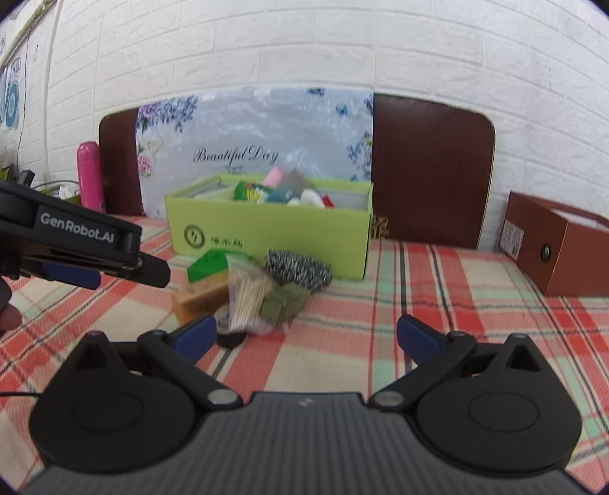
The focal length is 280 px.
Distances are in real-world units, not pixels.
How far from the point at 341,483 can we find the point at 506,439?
0.109 ft

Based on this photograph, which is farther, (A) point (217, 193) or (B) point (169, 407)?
(A) point (217, 193)

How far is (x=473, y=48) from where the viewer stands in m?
0.332

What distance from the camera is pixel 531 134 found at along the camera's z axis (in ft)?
1.181

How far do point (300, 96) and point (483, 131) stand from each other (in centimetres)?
30.8

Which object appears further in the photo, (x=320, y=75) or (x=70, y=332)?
(x=320, y=75)

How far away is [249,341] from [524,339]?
21.7 centimetres

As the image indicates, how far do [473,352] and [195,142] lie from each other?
53.6 centimetres

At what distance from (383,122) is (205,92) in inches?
12.87

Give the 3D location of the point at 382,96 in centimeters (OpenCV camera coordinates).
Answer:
(12.1, -24.0, 39.1)

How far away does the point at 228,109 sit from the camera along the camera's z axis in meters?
0.446

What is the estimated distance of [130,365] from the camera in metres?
0.075

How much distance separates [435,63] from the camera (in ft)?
1.193

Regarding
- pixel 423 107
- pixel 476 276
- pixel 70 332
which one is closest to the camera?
pixel 70 332

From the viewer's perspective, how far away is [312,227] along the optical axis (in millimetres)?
319

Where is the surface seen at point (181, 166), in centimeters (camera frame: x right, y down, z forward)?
(-24.6, -16.1, 50.5)

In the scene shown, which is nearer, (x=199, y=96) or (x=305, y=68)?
(x=305, y=68)

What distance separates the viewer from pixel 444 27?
13.01 inches

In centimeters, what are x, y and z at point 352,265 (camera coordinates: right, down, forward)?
(5.5, 2.1, 33.1)

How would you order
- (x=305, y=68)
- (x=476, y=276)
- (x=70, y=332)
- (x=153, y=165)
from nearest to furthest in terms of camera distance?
(x=70, y=332), (x=476, y=276), (x=305, y=68), (x=153, y=165)

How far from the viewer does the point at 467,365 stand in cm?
7.5

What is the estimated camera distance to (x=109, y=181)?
22.32 inches

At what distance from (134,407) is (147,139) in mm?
598
